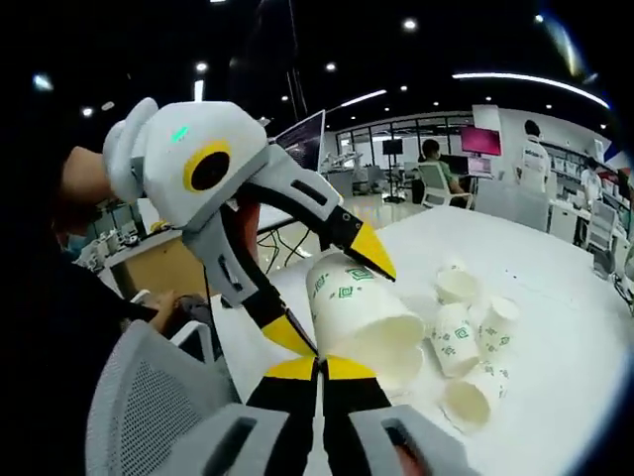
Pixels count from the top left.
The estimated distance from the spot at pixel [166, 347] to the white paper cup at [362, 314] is 25 centimetres.
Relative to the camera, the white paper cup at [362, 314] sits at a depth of 10 centimetres.
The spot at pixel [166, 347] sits 20 centimetres from the camera.
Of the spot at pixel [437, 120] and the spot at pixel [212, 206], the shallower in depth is the spot at pixel [212, 206].
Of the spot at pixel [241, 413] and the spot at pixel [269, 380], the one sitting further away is the spot at pixel [269, 380].
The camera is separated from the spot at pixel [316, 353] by 14 centimetres.
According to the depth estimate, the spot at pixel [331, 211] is 14 centimetres from the camera.
